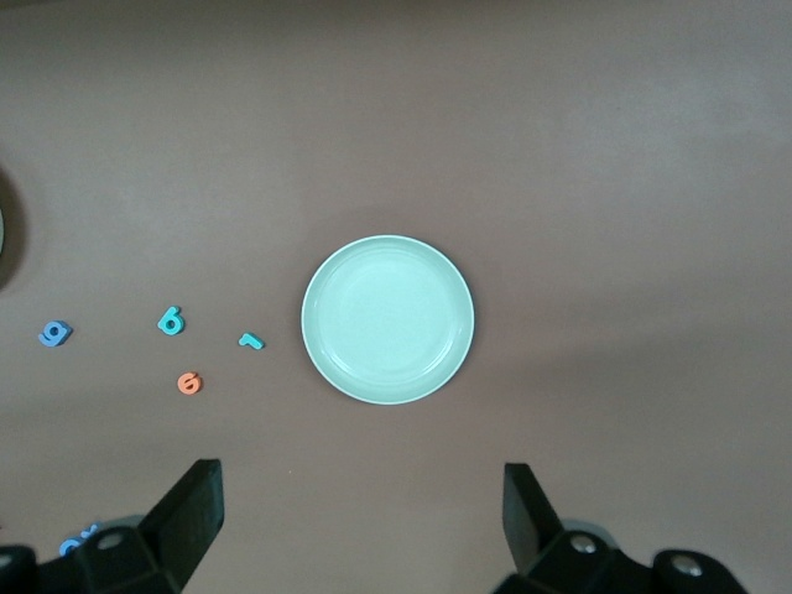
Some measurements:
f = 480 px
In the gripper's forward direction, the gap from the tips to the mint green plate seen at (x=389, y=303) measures 16.2 inches.
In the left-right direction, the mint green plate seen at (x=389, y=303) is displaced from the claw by 0.1 inches to the right.
